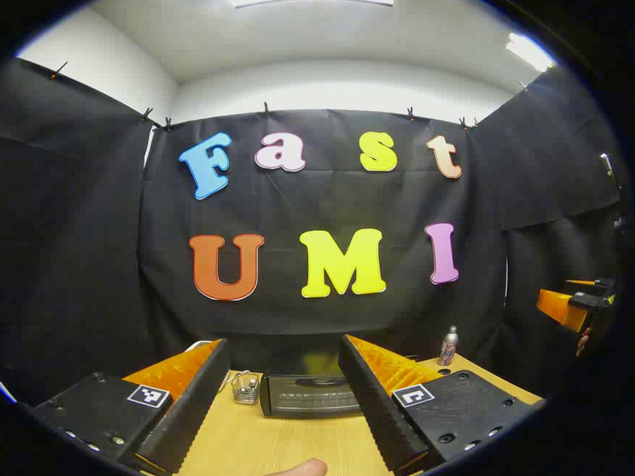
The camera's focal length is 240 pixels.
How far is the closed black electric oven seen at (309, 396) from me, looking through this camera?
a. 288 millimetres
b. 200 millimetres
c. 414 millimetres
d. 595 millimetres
c
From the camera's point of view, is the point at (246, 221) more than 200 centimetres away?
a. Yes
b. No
b
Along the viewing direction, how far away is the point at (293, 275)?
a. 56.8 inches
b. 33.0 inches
b
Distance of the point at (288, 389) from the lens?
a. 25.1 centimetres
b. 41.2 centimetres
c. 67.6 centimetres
b
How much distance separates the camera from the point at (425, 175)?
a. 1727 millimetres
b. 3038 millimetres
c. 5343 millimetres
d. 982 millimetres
d
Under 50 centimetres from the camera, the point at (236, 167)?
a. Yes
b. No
b
